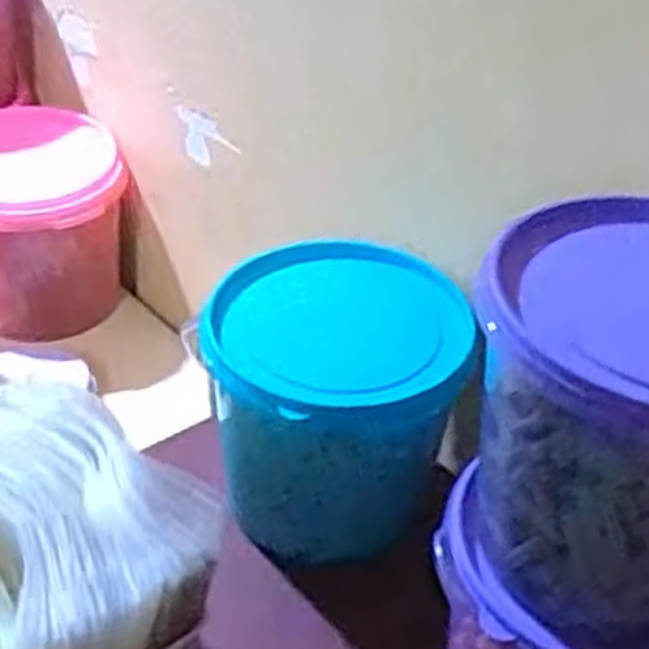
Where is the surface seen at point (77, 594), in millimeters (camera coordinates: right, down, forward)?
(-149, 163, 629)

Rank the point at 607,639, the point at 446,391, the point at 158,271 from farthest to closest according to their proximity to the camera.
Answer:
the point at 158,271, the point at 446,391, the point at 607,639

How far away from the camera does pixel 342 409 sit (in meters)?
0.707

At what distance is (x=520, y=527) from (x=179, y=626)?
0.241 m

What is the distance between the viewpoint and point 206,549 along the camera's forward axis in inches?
25.35

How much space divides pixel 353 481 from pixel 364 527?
5.4cm

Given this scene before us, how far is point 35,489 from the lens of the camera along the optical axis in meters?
0.688

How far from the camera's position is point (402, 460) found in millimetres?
758

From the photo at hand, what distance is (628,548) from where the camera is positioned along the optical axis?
51.0cm

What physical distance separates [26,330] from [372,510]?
2.203 feet

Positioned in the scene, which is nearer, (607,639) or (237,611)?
(607,639)

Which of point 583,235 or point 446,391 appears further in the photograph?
point 446,391

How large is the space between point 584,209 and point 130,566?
354 millimetres

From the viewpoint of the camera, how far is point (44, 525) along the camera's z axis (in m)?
0.681

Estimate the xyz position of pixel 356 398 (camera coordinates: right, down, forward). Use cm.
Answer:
(2.3, 5.2, 70.9)

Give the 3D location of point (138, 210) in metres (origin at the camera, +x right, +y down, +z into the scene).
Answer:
(-0.206, -0.128, 1.132)

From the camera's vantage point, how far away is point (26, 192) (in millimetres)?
1223

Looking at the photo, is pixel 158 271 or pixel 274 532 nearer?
pixel 274 532

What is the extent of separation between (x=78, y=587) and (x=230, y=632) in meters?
0.199

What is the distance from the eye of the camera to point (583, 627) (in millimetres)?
545

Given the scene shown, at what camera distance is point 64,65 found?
3.993ft

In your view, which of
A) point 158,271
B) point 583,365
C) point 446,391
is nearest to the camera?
point 583,365

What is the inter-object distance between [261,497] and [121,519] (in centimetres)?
14.1
